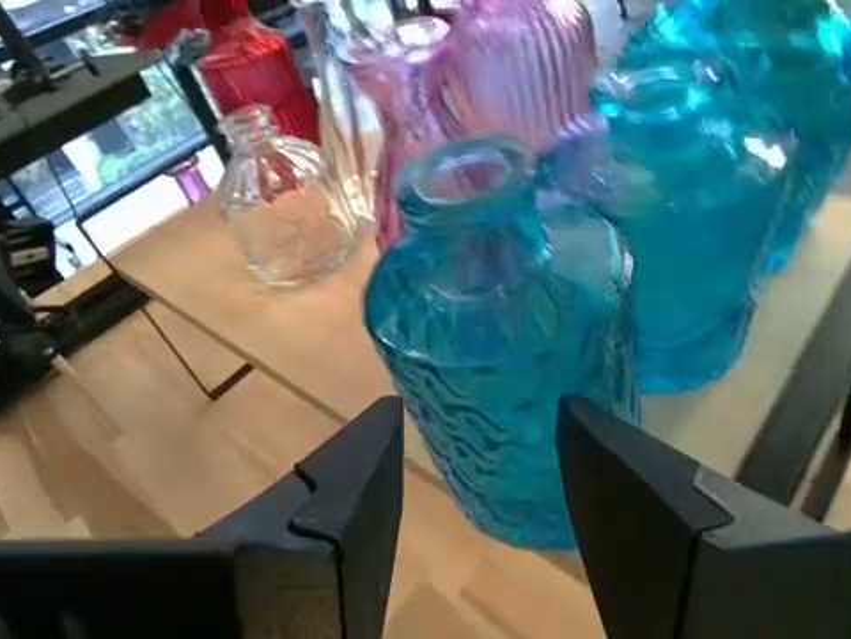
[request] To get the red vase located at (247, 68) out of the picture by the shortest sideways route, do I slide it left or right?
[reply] Left.
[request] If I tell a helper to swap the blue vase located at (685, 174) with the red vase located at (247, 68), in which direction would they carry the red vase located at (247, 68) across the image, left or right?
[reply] Right.
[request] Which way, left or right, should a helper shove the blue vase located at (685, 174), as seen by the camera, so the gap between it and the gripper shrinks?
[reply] Left.
